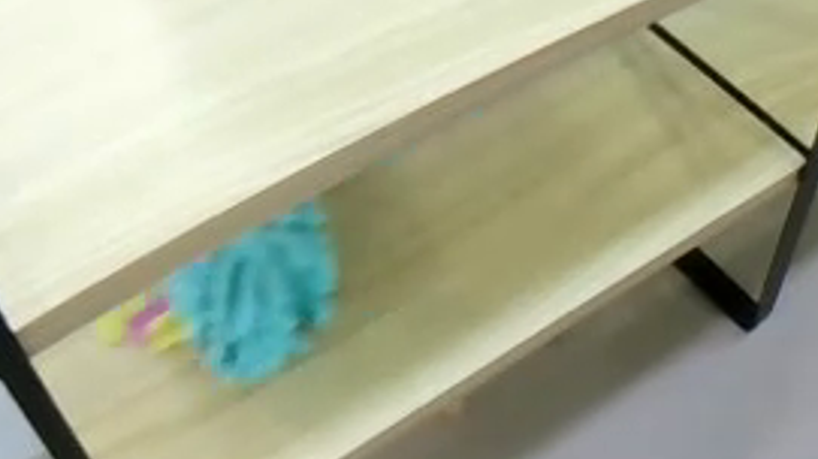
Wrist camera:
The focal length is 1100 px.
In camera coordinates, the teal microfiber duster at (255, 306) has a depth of 0.467 m.
